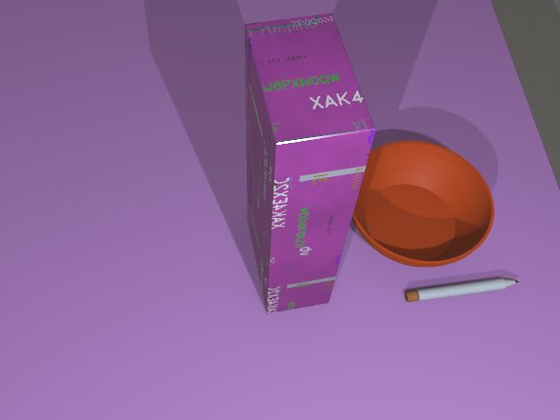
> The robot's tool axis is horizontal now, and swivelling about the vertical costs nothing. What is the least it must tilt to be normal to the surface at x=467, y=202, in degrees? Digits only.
30
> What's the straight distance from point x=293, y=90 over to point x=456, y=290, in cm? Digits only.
29.8
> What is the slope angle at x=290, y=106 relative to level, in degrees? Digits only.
0
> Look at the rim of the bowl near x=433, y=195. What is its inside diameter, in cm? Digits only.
13.0
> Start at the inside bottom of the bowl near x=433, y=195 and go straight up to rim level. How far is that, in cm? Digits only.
4.3
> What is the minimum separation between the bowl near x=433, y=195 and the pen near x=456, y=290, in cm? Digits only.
2.1
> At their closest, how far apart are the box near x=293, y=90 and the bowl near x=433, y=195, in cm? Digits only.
3.2
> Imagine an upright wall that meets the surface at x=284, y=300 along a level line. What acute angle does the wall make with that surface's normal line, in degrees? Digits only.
90
